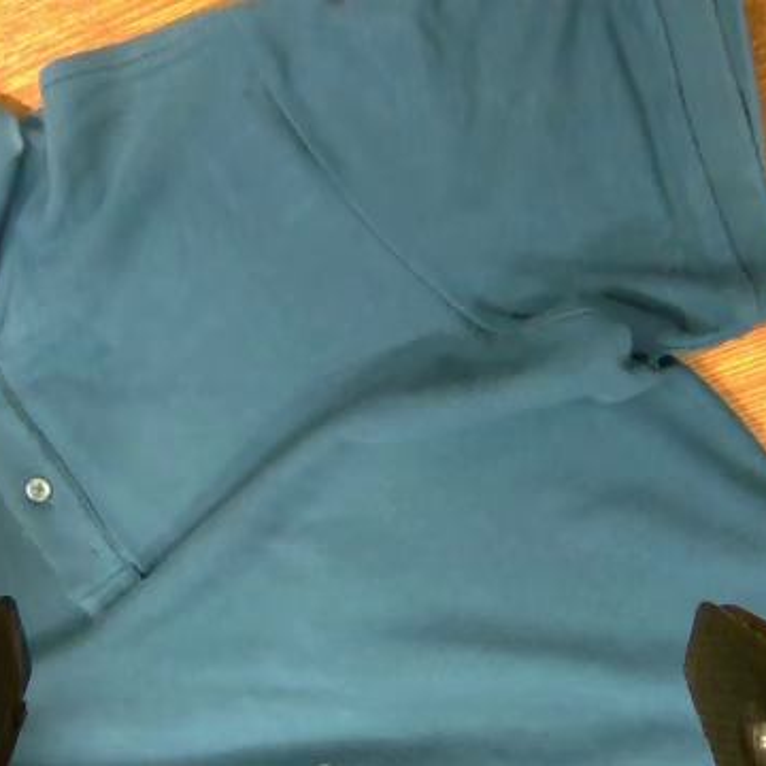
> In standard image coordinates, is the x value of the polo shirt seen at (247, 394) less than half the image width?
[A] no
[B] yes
[B] yes
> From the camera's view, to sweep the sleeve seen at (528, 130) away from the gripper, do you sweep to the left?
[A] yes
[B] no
[B] no
